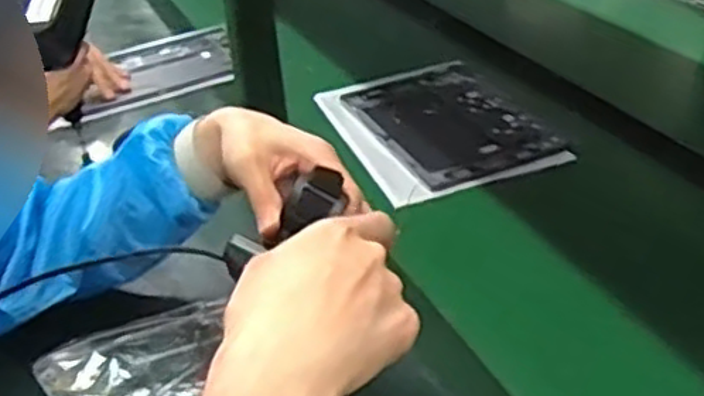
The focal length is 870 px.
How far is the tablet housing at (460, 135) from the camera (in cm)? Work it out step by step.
Edges: (314, 96), (576, 158)
True size: about 31.0 cm
Apparent size = sqrt((576 - 314)^2 + (158 - 96)^2) = 269 px
Depth = focal length * true size / apparent size = 870 * 31.0 / 269 = 100.3 cm
